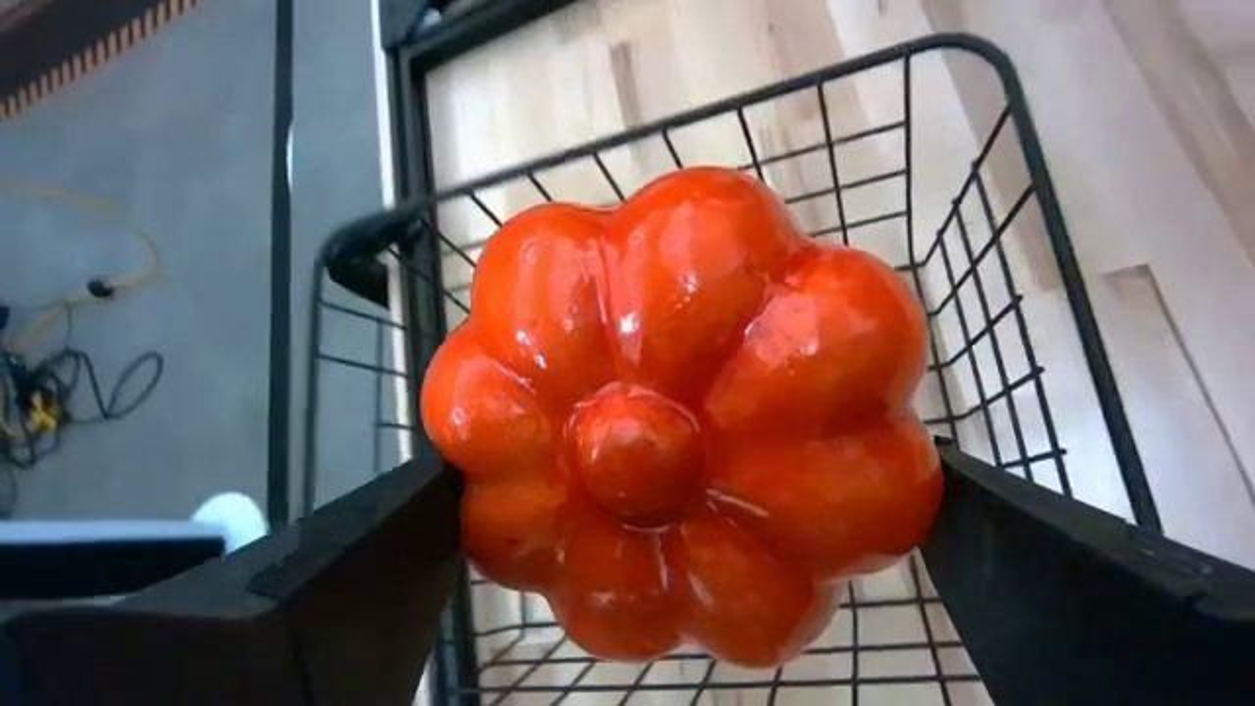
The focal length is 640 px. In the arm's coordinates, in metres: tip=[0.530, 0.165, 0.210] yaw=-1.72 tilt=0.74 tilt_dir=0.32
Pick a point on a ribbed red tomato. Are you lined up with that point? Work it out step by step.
Ribbed red tomato: pixel (677, 403)
Spot straight below the gripper: (691, 470)
Offset right in the image ≈ 0.006 m, after correcting for the viewing angle (in raw pixels, the point is left of the landing spot)
Offset up in the image ≈ 0.006 m
Image right, in the arm's axes = (cos(yaw), sin(yaw)) = (cos(-1.72), sin(-1.72)) = (-0.149, -0.989)
Image up, in the arm's axes = (-sin(yaw), cos(yaw)) = (0.989, -0.149)
Move = offset right × image right + offset up × image up = 0.006 × (-0.149, -0.989) + 0.006 × (0.989, -0.149) = (0.005, -0.007) m
New position = tip + move = (0.530, 0.165) + (0.005, -0.007) = (0.535, 0.158) m
Distance to move = √(0.005² + (-0.007)²) = 0.009 m
Lined up (within 0.02 m)? 0.009 < 0.02, so yes
